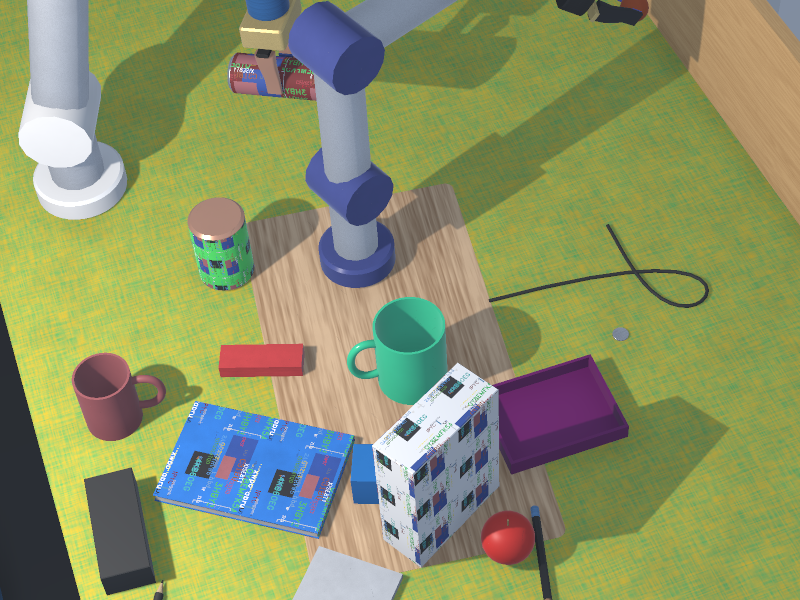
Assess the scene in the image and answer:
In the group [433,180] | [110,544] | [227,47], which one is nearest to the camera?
[110,544]

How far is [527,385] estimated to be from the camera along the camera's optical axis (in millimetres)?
1980

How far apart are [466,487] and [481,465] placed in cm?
3.0

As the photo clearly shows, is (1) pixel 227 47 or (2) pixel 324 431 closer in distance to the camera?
(2) pixel 324 431

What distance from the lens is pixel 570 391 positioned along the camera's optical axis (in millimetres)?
1971

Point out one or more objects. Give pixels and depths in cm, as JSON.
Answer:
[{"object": "block", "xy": [119, 531], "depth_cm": 183.7}, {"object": "mug", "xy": [405, 334], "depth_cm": 200.1}]

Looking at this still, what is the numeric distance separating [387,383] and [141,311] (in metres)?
0.36

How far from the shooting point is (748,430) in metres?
1.93

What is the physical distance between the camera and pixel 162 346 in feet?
6.74

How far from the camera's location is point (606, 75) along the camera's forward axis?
91.55 inches

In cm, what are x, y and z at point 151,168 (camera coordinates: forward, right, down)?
(225.6, -35.3, -18.7)

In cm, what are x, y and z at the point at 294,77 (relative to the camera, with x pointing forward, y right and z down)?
(204.0, -13.6, -28.6)

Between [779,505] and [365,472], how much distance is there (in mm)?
486

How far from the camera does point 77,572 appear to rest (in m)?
1.85

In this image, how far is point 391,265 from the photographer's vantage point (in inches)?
82.75

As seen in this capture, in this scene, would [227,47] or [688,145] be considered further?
[227,47]

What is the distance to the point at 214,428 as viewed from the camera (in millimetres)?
1953

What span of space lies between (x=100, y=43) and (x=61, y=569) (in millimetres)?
844
